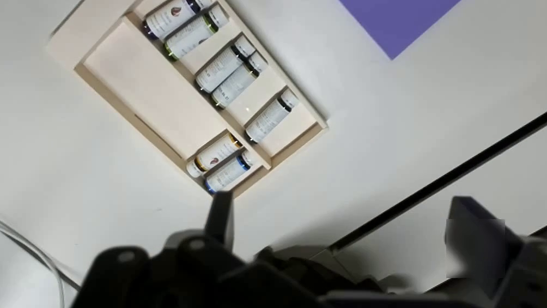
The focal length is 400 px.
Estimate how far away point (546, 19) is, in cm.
46.8
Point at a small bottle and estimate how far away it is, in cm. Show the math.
Pixel: (204, 26)
Endpoints: (167, 54), (223, 11)
Span in the image = √((223 - 167)² + (54 - 11)²) = 71 px
Actual span ≈ 7.7 cm
Depth = focal length · actual span / span in the image = 400 · 7.7 / 71 = 43.4 cm
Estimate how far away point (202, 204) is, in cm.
55.8
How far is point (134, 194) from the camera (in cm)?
54.9
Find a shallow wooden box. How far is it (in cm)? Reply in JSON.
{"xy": [99, 47], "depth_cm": 45.9}
